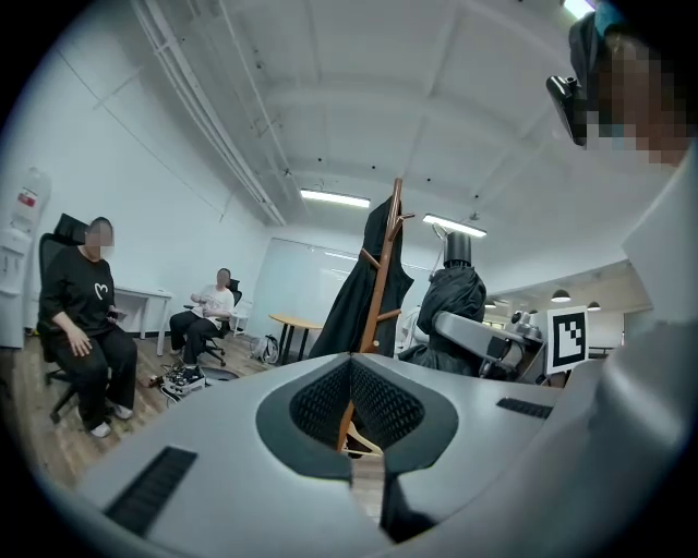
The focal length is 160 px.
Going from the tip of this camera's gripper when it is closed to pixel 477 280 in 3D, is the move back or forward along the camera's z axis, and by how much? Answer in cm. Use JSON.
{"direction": "forward", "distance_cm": 6.7}

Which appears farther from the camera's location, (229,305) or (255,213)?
(255,213)

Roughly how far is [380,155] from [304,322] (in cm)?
326.2

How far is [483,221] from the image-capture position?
11.049 ft

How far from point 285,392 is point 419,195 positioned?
3968mm

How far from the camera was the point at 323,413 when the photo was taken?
0.074 meters

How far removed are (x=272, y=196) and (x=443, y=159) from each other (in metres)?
3.522

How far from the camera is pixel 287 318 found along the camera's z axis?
262.0cm

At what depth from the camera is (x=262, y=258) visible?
3701 millimetres

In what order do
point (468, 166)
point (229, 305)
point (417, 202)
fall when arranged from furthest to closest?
point (417, 202), point (468, 166), point (229, 305)

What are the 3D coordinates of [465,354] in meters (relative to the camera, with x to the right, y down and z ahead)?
(0.136, 0.093, 0.163)

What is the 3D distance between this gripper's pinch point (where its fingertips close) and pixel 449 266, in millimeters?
187

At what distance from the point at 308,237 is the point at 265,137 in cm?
224.9

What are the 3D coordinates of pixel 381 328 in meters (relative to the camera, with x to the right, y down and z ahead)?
(0.101, 0.175, 0.538)

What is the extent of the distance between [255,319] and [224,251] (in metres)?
1.674

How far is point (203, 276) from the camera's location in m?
2.217

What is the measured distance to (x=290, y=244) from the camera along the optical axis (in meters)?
3.778

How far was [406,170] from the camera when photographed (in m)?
2.724

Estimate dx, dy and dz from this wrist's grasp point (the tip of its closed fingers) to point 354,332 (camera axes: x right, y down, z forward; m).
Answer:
(0.005, 0.141, 0.442)

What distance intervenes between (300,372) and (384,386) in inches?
1.76

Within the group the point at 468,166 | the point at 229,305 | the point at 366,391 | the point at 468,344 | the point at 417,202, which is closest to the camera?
the point at 366,391

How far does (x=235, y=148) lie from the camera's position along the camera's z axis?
1.653 metres

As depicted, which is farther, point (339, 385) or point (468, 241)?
point (468, 241)

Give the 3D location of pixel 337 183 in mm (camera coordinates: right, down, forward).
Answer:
(-298, -2050, 3331)

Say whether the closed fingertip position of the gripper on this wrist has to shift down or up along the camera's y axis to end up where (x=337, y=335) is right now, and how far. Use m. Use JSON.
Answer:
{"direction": "down", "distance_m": 0.159}

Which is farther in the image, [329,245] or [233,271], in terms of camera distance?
[329,245]

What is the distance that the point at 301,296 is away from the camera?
3556 mm
